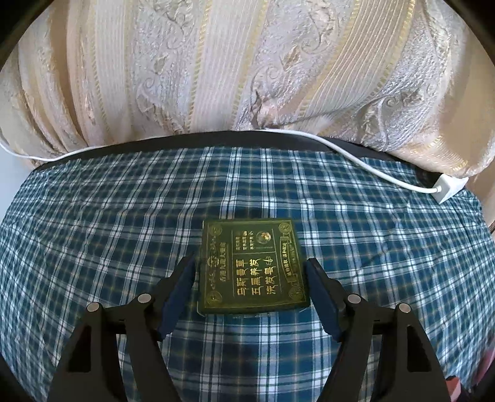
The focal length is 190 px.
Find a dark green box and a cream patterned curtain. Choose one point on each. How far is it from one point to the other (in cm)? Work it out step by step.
Dark green box: pixel (253, 266), depth ≈ 11.3 cm
Cream patterned curtain: pixel (247, 68), depth ≈ 18.9 cm
Gap in the image plane ≈ 20.9 cm
Depth gap = 18.9 − 11.3 = 7.6 cm
Straight-line distance = √(gap in the image plane² + depth gap²) = √(20.9² + 7.6²) = 22.2 cm
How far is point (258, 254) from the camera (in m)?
0.118
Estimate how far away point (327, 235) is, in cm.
16.5
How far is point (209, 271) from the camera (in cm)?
11.1
